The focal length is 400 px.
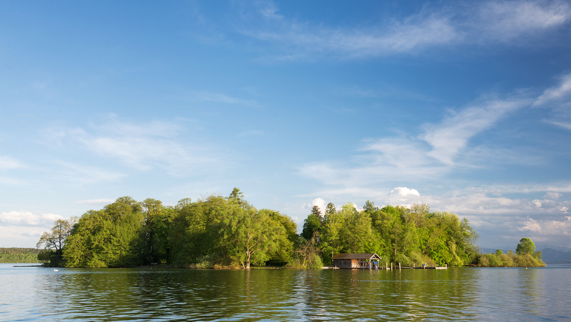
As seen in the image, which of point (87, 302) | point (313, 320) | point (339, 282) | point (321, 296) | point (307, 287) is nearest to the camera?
point (313, 320)

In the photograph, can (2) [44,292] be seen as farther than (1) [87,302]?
Yes

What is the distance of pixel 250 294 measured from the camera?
1415 inches

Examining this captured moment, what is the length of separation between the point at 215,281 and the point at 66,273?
41.9 metres

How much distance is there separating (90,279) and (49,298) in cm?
2589

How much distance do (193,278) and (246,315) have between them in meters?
40.2

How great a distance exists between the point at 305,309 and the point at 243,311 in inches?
163

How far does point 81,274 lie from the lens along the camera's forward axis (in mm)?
70360

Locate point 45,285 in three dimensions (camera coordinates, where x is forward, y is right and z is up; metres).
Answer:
(45.99, -27.77, -14.50)

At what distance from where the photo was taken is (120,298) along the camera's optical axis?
31927 millimetres

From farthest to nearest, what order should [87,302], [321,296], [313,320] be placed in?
[321,296] → [87,302] → [313,320]

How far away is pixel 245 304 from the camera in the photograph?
28504mm

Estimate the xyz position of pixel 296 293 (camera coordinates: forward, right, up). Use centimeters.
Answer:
(3751, 100, -1253)

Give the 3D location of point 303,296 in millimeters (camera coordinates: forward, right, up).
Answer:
(34472, 1560, -11817)

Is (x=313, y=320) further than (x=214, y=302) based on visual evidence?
No

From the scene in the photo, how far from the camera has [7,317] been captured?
22.4m

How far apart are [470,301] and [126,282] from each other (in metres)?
39.1

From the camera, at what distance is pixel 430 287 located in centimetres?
4512

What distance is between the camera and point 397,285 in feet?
157

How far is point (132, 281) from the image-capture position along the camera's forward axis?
168 feet

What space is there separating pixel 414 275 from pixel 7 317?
225 ft

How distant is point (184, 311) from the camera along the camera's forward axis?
80.8 ft

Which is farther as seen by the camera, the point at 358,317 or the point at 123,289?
the point at 123,289
